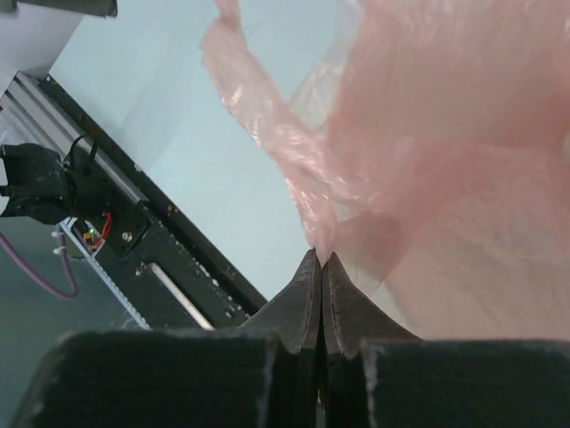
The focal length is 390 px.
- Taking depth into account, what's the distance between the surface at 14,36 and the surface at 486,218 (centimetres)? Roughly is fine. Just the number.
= 78
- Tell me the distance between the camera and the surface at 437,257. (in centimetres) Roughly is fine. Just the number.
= 39
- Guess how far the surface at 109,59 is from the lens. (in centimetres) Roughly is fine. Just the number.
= 64
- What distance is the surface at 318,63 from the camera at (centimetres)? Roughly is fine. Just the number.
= 49
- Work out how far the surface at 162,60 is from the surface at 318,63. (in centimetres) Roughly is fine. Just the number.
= 25
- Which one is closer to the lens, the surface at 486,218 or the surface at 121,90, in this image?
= surface at 486,218
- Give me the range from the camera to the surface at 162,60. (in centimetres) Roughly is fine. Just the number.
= 60
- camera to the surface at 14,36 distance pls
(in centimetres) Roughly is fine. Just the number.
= 68
